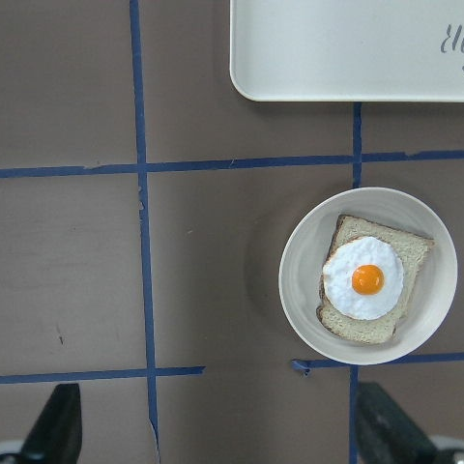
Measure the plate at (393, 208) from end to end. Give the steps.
True span ≈ 19.8 cm
Edge pixels: (278, 276), (456, 276)
Apparent span = 456 - 278 = 178 px
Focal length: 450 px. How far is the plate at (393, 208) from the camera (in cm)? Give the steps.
Depth = focal length · true span / apparent span = 450 · 19.8 / 178 = 50.1 cm
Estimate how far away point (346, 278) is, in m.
0.489
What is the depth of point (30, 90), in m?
0.488
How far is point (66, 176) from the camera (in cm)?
50.0
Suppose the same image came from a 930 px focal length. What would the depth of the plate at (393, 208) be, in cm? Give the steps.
Depth = focal length · true span / apparent span = 930 · 19.8 / 178 = 103.4 cm
